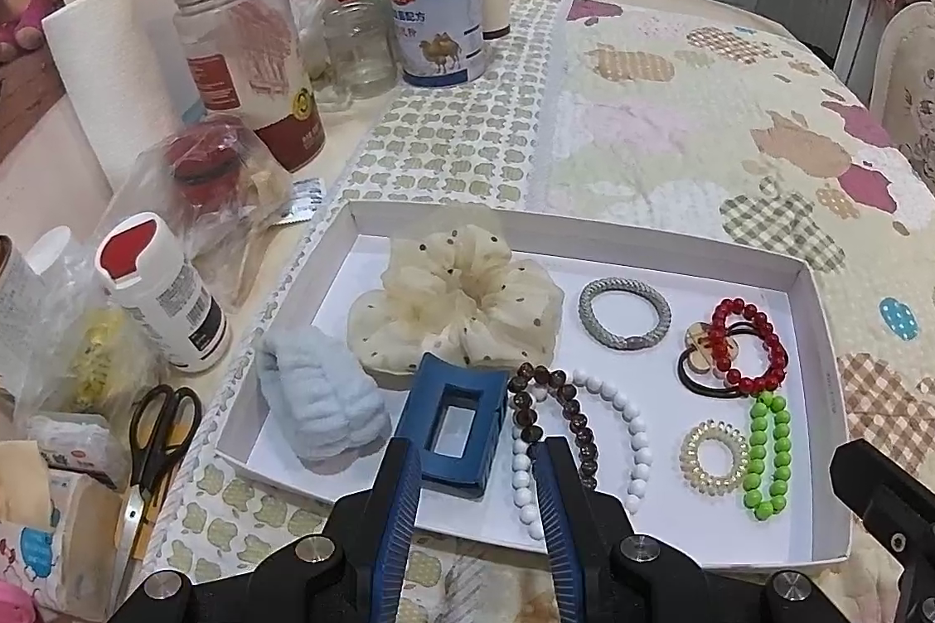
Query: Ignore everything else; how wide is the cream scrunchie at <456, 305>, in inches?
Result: ~4.7 inches
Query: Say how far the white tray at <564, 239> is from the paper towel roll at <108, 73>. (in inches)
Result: ~15.1 inches
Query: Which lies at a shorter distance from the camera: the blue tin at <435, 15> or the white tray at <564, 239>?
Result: The white tray
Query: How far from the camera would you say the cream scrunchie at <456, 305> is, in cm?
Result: ~29.6 centimetres
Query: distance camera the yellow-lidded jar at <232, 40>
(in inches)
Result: ~13.3 inches
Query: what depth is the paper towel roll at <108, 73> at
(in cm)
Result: ~28.7 centimetres
